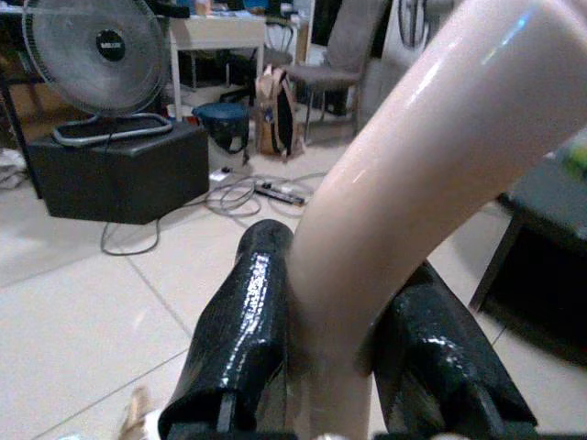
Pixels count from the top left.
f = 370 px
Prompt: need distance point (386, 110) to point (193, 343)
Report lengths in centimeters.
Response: About 5.0 centimeters apart.

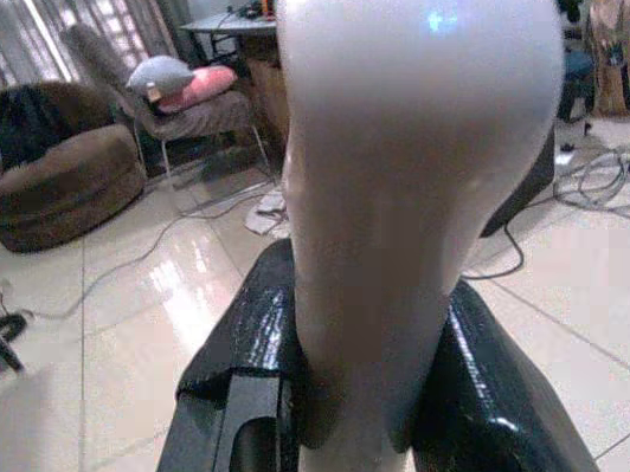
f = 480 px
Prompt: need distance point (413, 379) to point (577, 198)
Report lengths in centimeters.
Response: About 147.2 centimeters apart.

